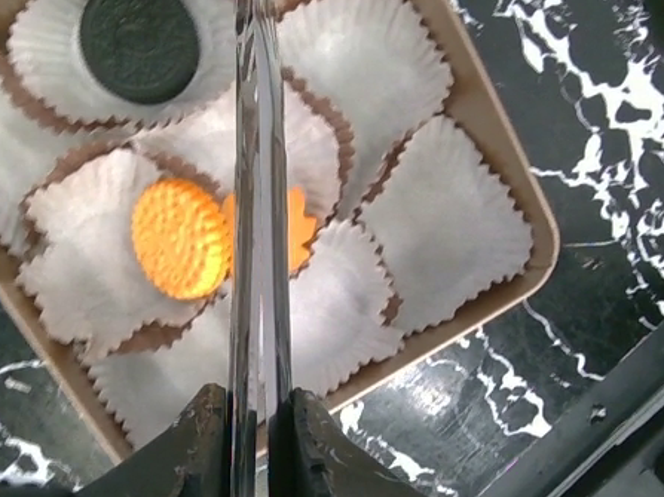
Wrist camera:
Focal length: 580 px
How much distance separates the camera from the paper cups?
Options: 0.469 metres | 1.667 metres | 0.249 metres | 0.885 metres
0.249 metres
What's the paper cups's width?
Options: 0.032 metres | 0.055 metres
0.055 metres
